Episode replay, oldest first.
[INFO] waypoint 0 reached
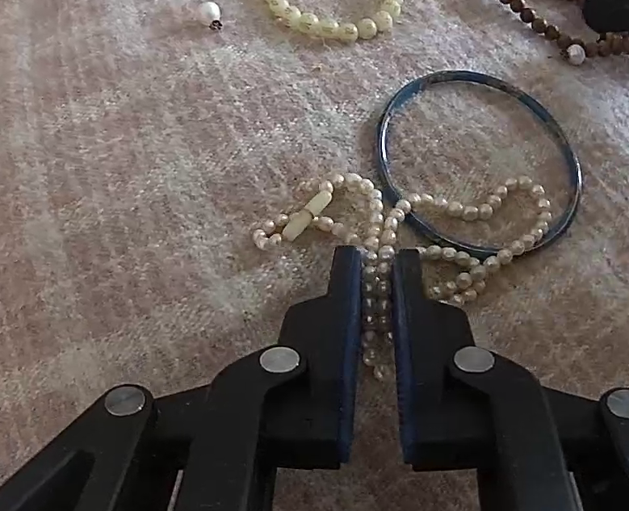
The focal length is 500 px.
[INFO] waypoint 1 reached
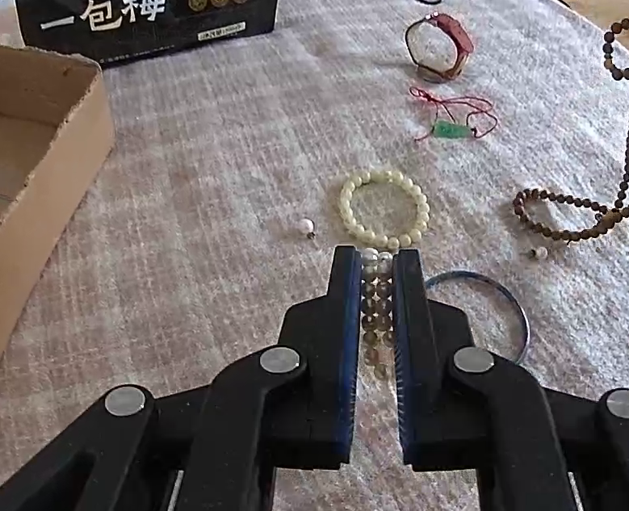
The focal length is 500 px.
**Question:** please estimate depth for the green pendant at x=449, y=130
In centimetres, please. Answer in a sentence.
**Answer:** The green pendant at x=449, y=130 has a depth from the camera of 36.0 centimetres.

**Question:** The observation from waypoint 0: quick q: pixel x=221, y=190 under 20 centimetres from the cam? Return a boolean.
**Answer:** True

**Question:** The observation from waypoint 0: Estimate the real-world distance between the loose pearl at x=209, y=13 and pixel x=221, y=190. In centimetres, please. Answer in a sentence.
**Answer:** The actual distance between the loose pearl at x=209, y=13 and pixel x=221, y=190 is close to 7.3 centimetres.

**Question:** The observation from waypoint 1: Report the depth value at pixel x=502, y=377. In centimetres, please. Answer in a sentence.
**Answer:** The distance from the camera to pixel x=502, y=377 comes out to 8.1 centimetres.

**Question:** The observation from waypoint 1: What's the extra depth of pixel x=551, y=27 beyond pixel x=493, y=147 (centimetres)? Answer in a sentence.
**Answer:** From the camera, pixel x=551, y=27 is more distant than pixel x=493, y=147 by 12.7 centimetres.

